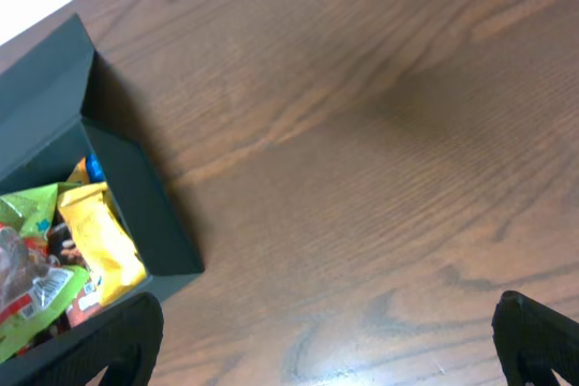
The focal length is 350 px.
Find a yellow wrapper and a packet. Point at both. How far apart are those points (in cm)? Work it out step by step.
Yellow wrapper: at (103, 241), depth: about 30.9 cm
Packet: at (31, 288), depth: about 30.4 cm
Gap across the image: about 7.4 cm
Depth gap = 30.9 - 30.4 = 0.5 cm
Straight-line distance = sqrt(gap across the image^2 + depth gap^2) = sqrt(7.4^2 + 0.5^2) = 7.4 cm
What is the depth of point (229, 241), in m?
0.360
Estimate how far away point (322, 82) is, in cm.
37.0
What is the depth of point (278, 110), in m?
0.376
